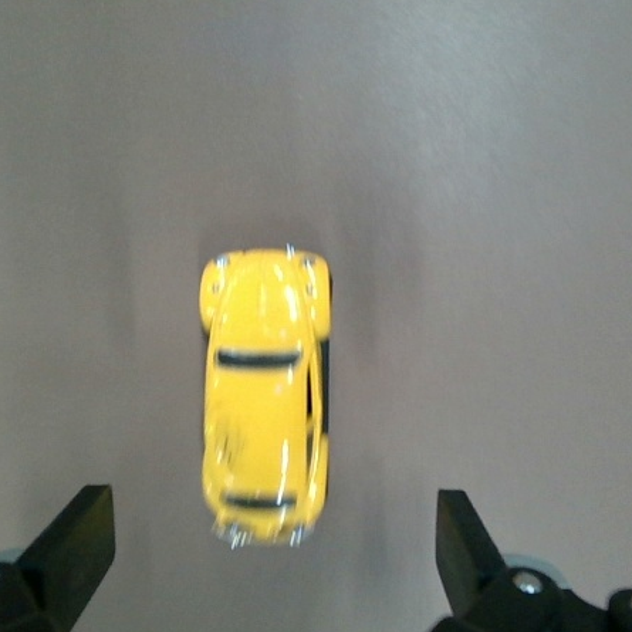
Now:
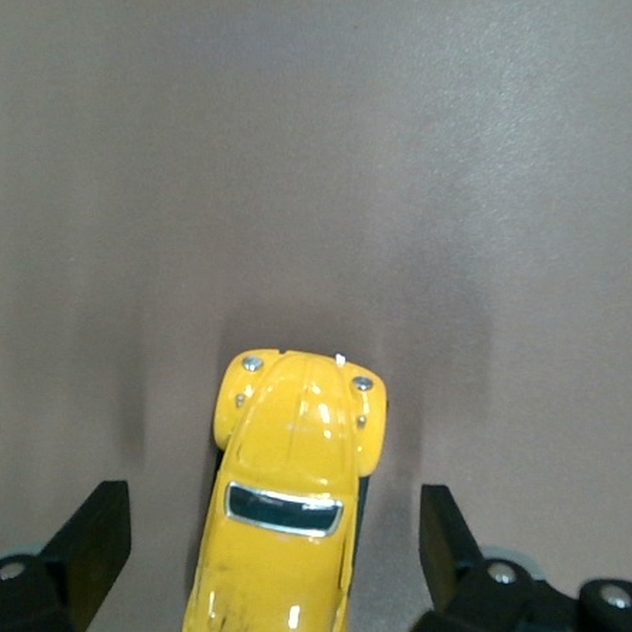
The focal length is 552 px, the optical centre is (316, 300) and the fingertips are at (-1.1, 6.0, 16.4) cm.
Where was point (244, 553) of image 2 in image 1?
[233, 392]
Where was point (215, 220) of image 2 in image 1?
[179, 160]
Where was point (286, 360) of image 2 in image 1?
[247, 255]
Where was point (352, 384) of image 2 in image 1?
[301, 264]
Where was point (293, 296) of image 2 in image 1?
[249, 210]
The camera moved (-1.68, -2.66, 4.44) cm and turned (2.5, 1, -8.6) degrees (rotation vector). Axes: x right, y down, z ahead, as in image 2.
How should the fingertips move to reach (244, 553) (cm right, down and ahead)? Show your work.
Match in image 1: (233, 392)
Lens distortion: small
Without the rotation = (233, 392) rotated by (-2.5, -1, 8.6) degrees = (208, 403)
Disparity in y = 403 - 553 = -150 px
Pixels from centre = 403 - 300 = 103 px
Depth = (focal length · move down - pixels from centre · move ahead) / disparity = (552 · (-2.66) - 103 · 4.44) / (-150) = (-1468.32 - 457.32) / (-150) = -1925.64 / (-150) = 12.8 cm
Right of the camera = (x - centre x) · depth / focal length = (244 - 316) · 12.8 / 552 = -1.7 cm
Down from the camera = (y - centre y) · depth / focal length = (553 - 300) · 12.8 / 552 = 5.9 cm
Offset = (right, down, depth) - fingertips = (-1.7, 5.9, 12.8) - (-1.1, 6.0, 16.4) = (-0.6, -0.1, -3.6) cm
Would the fingertips close on that exact spot? maybe
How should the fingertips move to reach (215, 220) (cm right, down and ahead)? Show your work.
Match in image 1: (179, 160)
Lens distortion: small
Without the rotation = (179, 160) rotated by (-2.5, -1, 8.6) degrees = (191, 165)
Disparity in y = 165 - 220 = -55 px
Pixels from centre = 165 - 300 = -135 px
Depth = (focal length · move down - pixels from centre · move ahead) / disparity = (552 · (-2.66) - (-135) · 4.44) / (-55) = (-1468.32 - (-599.4)) / (-55) = -868.92 / (-55) = 15.8 cm
Right of the camera = (x - centre x) · depth / focal length = (215 - 316) · 15.8 / 552 = -2.9 cm
Down from the camera = (y - centre y) · depth / focal length = (220 - 300) · 15.8 / 552 = -2.3 cm
Offset = (right, down, depth) - fingertips = (-2.9, -2.3, 15.8) - (-1.1, 6.0, 16.4) = (-1.8, -8.3, -0.6) cm
Would the fingertips close on that exact spot? no
